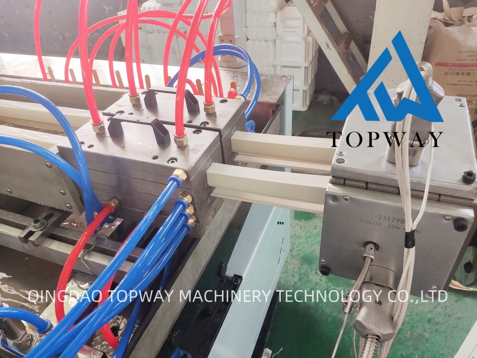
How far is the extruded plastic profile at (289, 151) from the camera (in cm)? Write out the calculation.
Edges: (231, 147), (333, 156)
True size ≈ 18.6 cm
Apparent size = √((333 - 231)² + (156 - 147)²) = 102 px
Focal length ≈ 340 px
Distance from the camera = focal length × true size / apparent size = 340 × 18.6 / 102 = 62.0 cm
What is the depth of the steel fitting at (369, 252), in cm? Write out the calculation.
Edges: (371, 241), (371, 261)
True size ≈ 2.5 cm
Apparent size = 261 - 241 = 20 px
Distance from the camera = focal length × true size / apparent size = 340 × 2.5 / 20 = 42.5 cm
